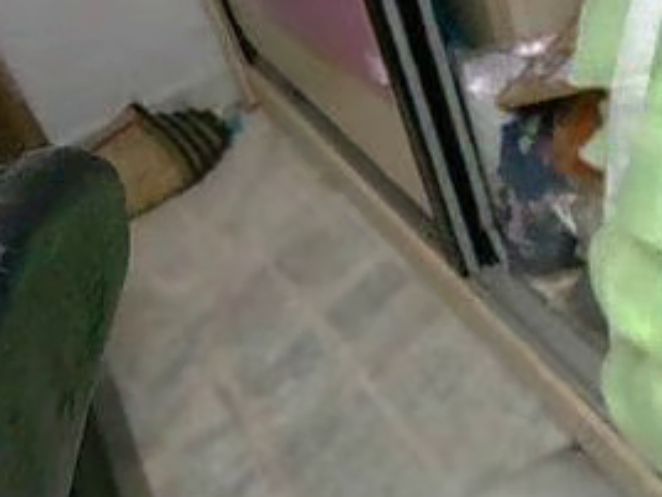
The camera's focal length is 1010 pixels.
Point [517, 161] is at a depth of 1023 mm.
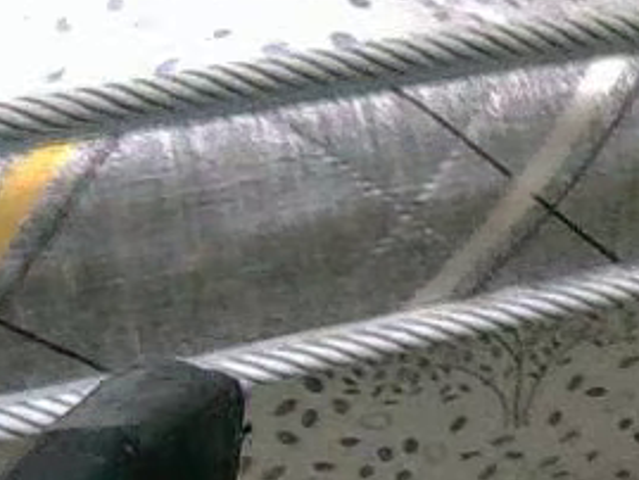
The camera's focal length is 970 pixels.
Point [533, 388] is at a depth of 284 mm.
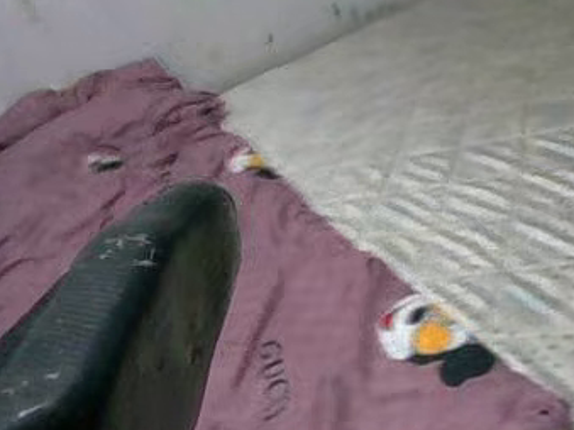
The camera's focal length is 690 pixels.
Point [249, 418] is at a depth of 641 mm.
